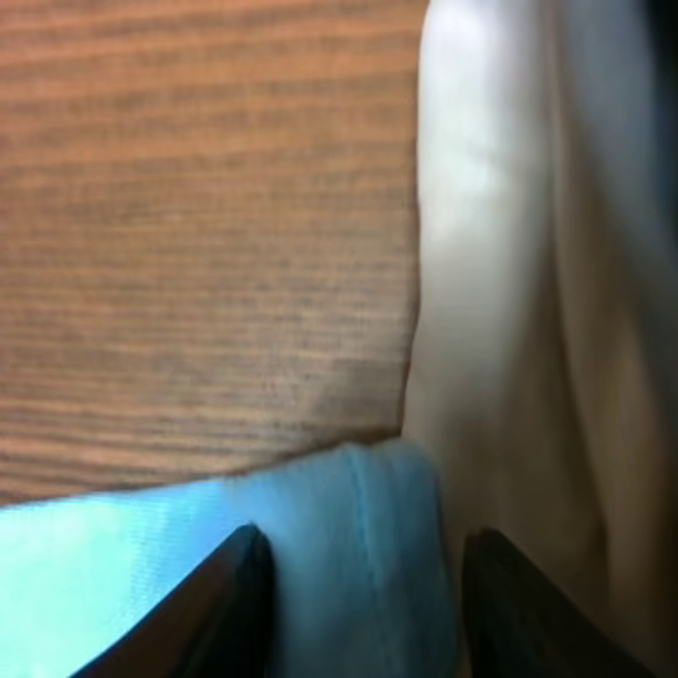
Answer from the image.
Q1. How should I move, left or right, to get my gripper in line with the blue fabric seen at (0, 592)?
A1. left

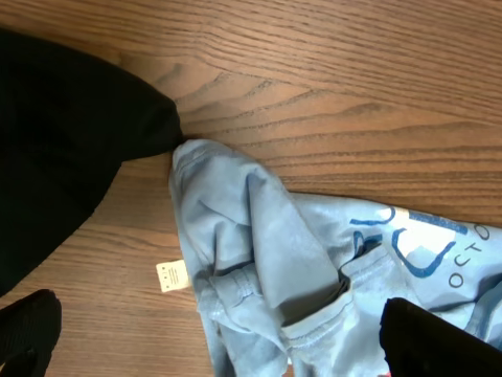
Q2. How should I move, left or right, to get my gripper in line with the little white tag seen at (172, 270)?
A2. left

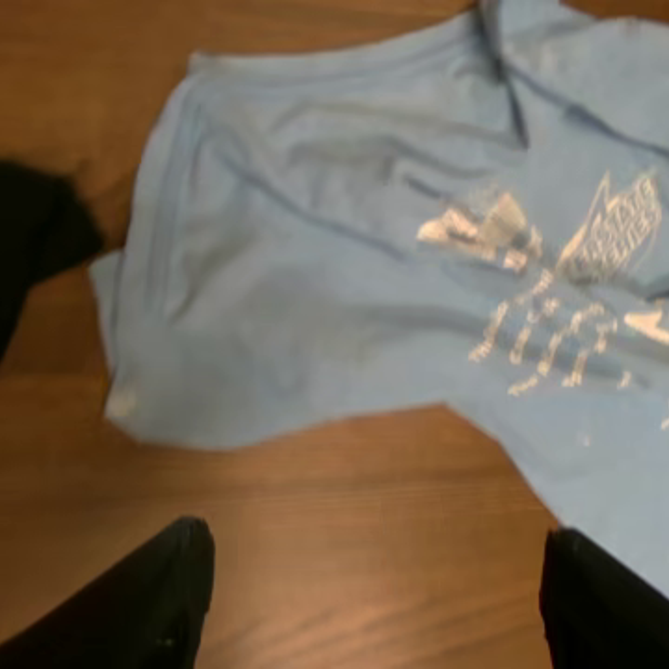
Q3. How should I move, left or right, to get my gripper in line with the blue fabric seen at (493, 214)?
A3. right

